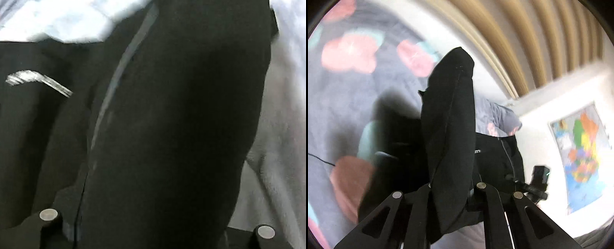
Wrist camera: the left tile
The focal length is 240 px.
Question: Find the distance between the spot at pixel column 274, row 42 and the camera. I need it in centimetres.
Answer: Approximately 27.2 centimetres

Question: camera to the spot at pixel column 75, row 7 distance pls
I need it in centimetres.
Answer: Approximately 50.9 centimetres

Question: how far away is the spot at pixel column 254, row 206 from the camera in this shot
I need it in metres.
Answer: Approximately 0.208 metres

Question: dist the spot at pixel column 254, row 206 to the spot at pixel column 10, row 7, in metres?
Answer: Approximately 0.959 metres

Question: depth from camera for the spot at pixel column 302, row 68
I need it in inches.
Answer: Approximately 9.7 inches

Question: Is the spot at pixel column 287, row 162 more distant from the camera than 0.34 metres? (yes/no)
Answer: No

